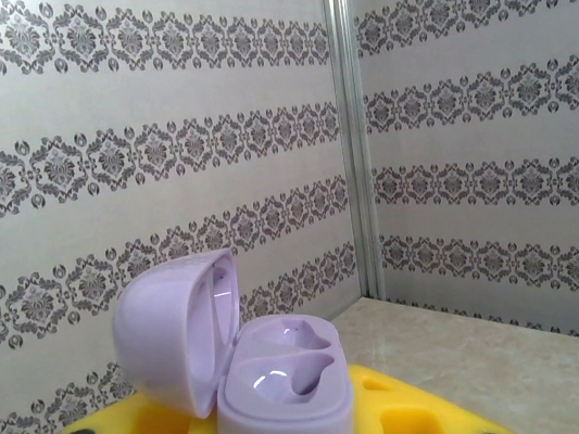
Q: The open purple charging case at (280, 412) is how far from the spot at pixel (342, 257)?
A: I get 78.1 cm.
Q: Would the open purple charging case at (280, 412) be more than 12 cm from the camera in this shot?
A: no
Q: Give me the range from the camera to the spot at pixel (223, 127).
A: I'd say 61.6 cm.
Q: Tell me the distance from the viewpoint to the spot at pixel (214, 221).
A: It's 61.0 cm away.
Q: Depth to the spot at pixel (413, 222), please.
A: About 78.9 cm.
